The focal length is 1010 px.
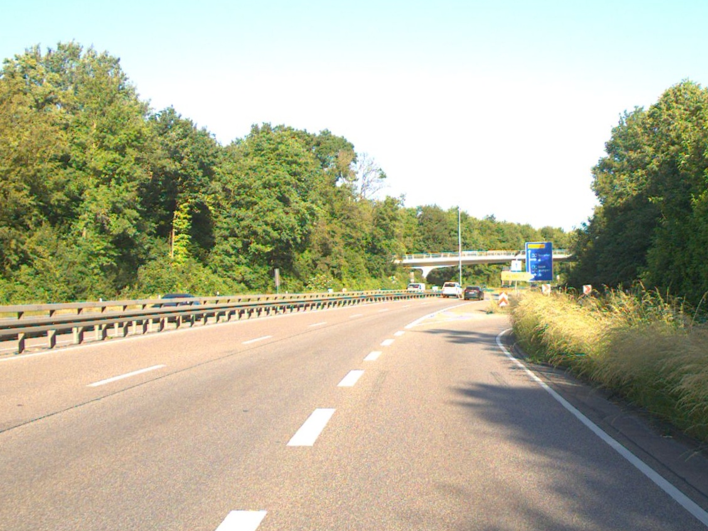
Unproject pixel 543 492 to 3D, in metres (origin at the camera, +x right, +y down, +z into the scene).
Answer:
(1.44, 1.64, 7.57)

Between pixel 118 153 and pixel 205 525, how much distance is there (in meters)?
74.9

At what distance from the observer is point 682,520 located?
667cm

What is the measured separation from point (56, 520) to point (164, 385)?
8891mm

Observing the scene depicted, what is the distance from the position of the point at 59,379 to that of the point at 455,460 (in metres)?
9.56

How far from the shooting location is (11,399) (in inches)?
539

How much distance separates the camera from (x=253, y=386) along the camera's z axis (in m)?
15.6

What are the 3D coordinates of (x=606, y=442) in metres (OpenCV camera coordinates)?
(2.58, 1.73, 10.15)

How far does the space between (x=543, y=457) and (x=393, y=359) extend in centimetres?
1297

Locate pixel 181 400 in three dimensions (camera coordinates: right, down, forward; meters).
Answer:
(-2.28, 1.71, 13.65)

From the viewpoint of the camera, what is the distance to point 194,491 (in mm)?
7727

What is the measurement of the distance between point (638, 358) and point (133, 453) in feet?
18.2

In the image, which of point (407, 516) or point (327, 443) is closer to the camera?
point (407, 516)

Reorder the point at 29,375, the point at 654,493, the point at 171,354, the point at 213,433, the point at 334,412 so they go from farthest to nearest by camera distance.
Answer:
the point at 171,354 → the point at 29,375 → the point at 334,412 → the point at 213,433 → the point at 654,493

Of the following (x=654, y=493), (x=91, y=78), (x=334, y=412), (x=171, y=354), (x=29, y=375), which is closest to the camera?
(x=654, y=493)

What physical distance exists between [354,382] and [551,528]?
1002 cm

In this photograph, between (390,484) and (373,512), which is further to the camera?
(390,484)

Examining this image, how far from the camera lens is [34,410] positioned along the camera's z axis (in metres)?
12.4

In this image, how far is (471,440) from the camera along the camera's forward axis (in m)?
10.2

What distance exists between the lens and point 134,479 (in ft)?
26.6

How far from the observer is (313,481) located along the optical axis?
814 cm

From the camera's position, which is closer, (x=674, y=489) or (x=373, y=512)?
(x=373, y=512)

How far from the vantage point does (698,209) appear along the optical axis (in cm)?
2475
